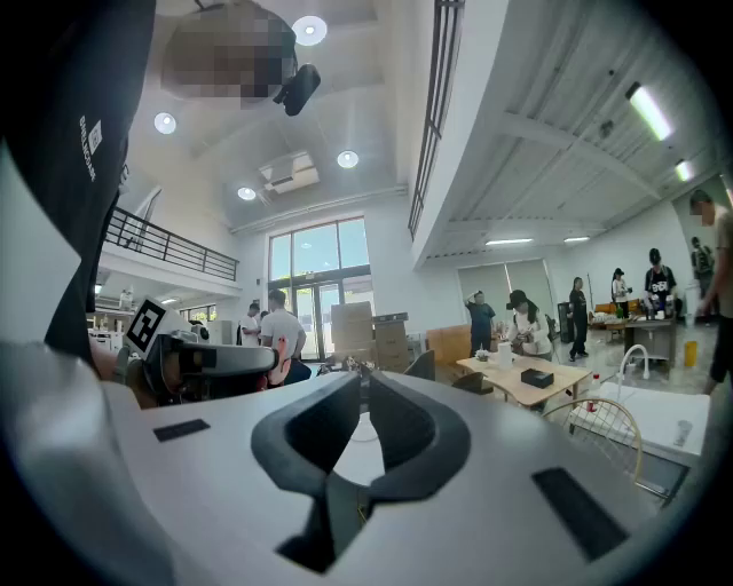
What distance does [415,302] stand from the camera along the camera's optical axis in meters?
4.356

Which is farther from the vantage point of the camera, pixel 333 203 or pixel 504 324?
pixel 333 203

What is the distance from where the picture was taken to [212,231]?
425.7 cm

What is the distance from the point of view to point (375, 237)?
4847 mm

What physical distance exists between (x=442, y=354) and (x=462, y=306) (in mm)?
1340

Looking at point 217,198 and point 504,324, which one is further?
point 217,198

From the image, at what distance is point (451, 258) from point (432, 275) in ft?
2.476

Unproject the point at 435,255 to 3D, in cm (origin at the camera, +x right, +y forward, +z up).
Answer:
(178.3, 434.7, 85.3)

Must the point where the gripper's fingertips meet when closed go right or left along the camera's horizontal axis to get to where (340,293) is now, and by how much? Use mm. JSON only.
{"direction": "left", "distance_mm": 792}

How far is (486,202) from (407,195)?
3200 mm

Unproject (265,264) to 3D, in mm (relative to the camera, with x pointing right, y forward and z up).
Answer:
(-3403, 5194, 764)

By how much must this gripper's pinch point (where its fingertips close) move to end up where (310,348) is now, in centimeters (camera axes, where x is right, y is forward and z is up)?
(-167.1, 467.0, -172.3)

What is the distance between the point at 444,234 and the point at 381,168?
116.84 inches

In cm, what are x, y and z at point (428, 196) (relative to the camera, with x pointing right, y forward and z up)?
(85.9, 220.6, 130.1)

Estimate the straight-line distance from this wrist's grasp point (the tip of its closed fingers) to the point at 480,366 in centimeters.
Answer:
210.5

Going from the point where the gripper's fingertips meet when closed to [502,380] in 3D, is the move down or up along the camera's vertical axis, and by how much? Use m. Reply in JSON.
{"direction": "down", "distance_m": 0.754}

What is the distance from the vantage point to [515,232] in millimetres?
2927

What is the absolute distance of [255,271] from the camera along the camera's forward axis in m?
5.130

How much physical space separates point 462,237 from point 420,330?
2.402 metres

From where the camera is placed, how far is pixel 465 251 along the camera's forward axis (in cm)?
417.7

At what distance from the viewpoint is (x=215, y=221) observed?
4.378 meters

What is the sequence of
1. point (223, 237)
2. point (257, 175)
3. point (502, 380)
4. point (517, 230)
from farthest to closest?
point (223, 237) → point (257, 175) → point (517, 230) → point (502, 380)

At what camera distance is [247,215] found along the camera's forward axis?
502.9 centimetres

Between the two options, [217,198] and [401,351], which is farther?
[217,198]

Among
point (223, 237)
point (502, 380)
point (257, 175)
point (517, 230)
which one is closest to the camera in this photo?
point (502, 380)

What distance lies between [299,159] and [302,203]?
138.9 centimetres

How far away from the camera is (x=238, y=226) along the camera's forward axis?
500.4cm
